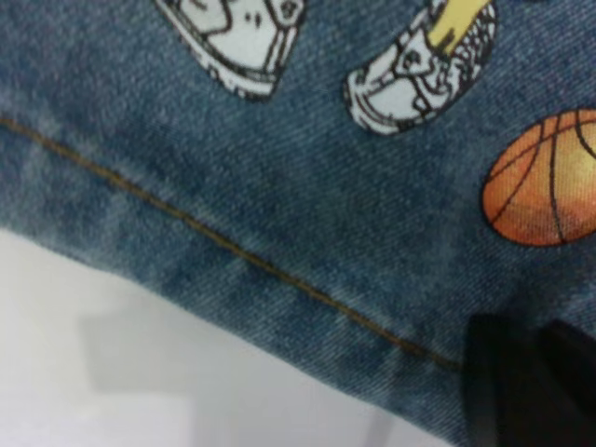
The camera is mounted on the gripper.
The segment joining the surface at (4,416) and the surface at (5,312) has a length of 1.2 in.
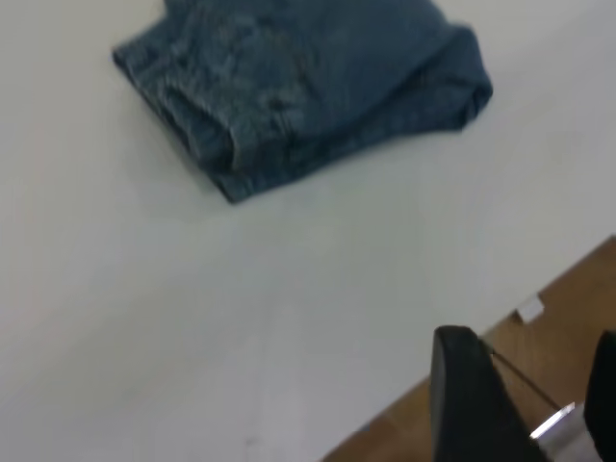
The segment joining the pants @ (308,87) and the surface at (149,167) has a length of 5.9 in.
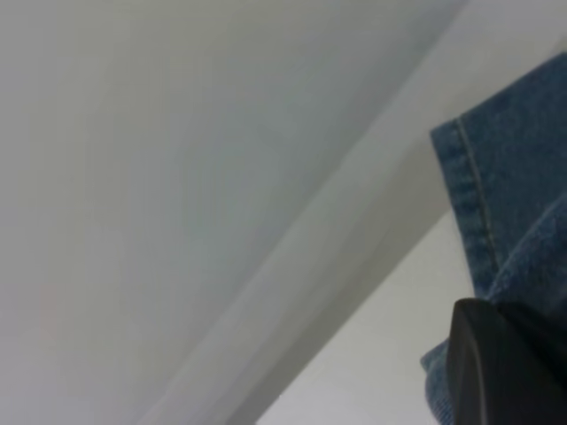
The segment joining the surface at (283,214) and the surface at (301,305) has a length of 2.4 in.
